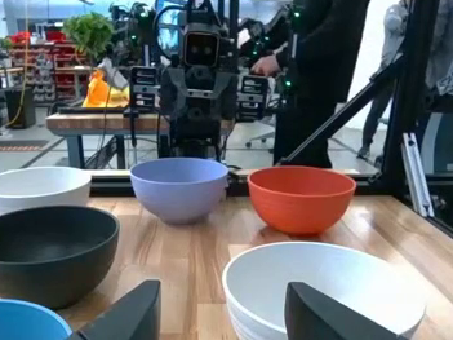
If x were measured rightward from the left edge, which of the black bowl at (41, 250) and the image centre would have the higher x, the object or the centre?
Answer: the centre
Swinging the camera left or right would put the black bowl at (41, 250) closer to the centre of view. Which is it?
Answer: left
